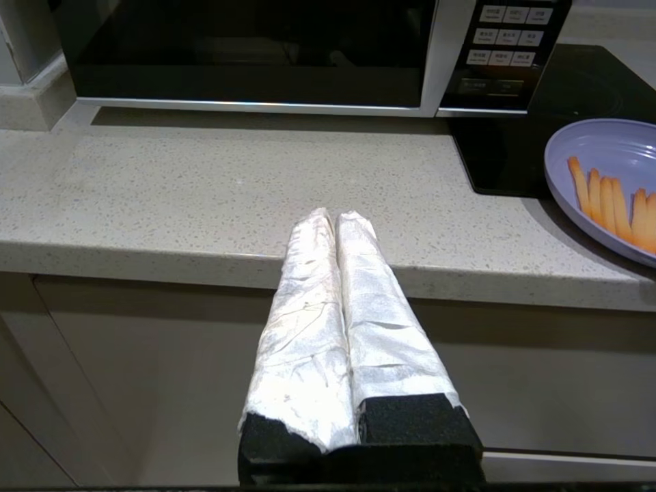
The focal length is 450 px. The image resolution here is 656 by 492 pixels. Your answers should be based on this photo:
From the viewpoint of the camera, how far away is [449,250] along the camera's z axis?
1.270ft

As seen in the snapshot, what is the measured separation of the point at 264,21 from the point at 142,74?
0.138m

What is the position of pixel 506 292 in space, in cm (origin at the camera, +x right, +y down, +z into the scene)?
(14.7, 3.8, 38.1)

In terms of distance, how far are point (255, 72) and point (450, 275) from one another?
10.83 inches

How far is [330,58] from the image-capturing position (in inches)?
17.36

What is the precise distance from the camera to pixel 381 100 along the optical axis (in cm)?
46.7

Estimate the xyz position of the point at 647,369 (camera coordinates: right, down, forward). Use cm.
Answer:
(30.4, 11.8, 44.5)

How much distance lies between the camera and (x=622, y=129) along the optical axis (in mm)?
489

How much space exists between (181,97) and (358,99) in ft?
0.613

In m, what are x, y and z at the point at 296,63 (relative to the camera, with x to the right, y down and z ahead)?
(-0.033, -0.183, 0.443)

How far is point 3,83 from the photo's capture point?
0.438 m

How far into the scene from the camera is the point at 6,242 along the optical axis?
34.1 centimetres

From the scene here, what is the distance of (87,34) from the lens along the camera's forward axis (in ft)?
1.362

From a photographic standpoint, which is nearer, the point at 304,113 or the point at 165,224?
the point at 165,224

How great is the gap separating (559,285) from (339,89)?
0.275m

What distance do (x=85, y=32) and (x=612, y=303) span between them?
536mm

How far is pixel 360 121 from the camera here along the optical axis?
20.44 inches

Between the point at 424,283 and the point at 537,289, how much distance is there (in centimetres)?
9.3

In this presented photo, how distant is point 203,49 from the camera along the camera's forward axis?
0.432m
